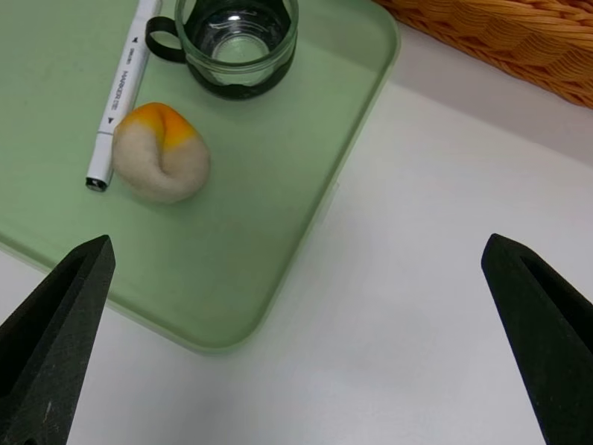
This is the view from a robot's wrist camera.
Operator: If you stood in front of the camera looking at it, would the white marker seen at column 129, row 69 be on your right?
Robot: yes
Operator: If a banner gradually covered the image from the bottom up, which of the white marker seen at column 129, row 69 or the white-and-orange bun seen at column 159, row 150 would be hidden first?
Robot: the white-and-orange bun
